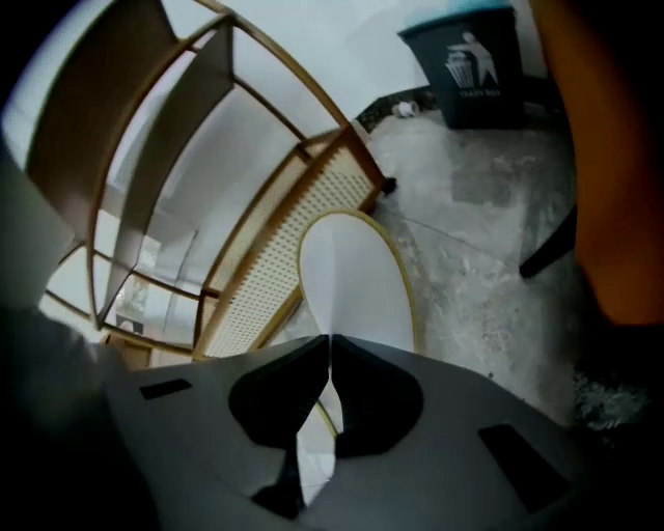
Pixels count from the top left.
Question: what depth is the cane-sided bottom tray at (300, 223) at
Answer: About 274 mm.

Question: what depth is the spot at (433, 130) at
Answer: About 360 mm.

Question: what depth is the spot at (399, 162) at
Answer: About 391 mm.

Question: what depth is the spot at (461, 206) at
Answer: About 245 mm.

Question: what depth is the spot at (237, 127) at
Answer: About 346 mm.

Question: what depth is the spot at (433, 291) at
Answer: About 228 mm.

